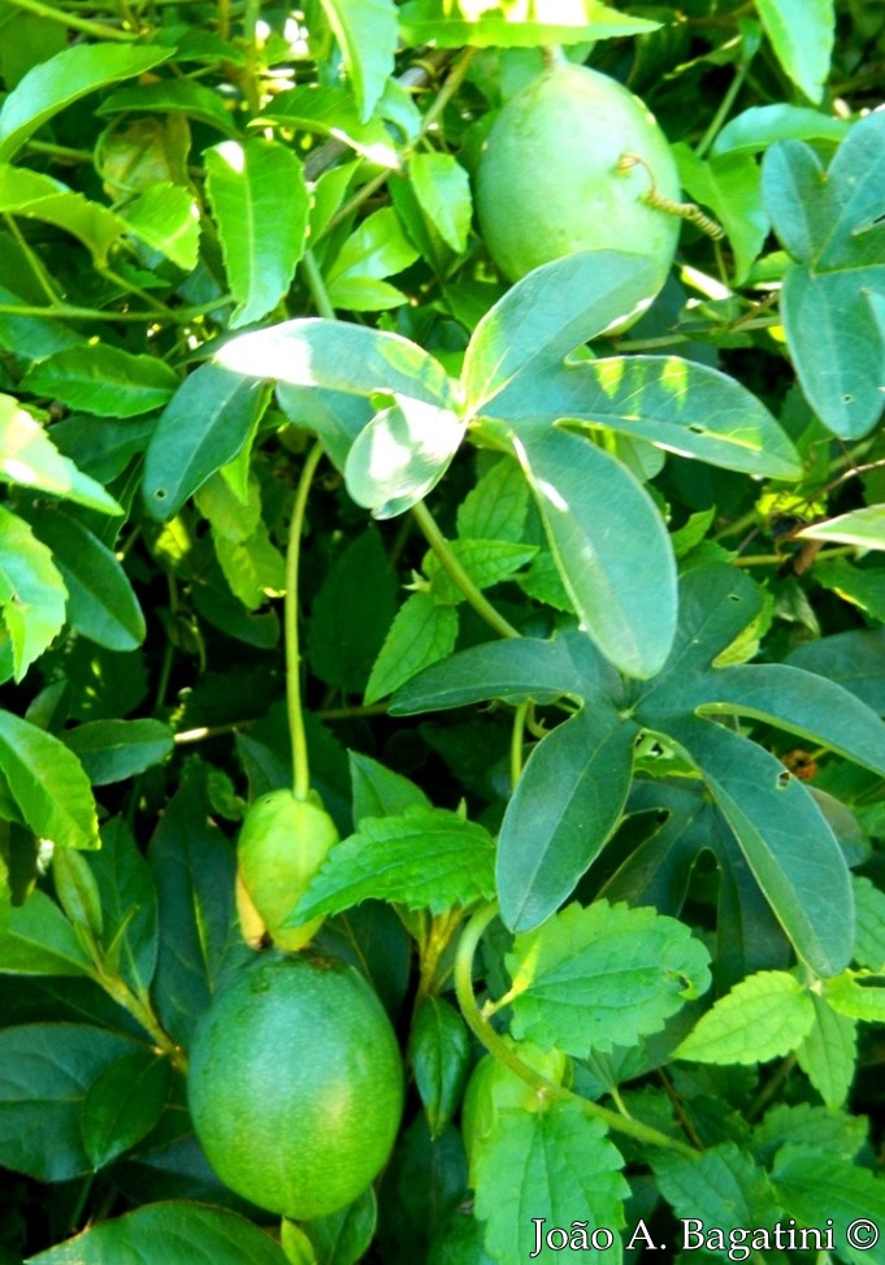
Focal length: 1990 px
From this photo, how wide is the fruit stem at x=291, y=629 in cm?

Maybe 0.3 cm.

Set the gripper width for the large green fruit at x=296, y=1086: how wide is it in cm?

About 5.1 cm across.

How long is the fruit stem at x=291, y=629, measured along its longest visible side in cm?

9.1 cm or so.

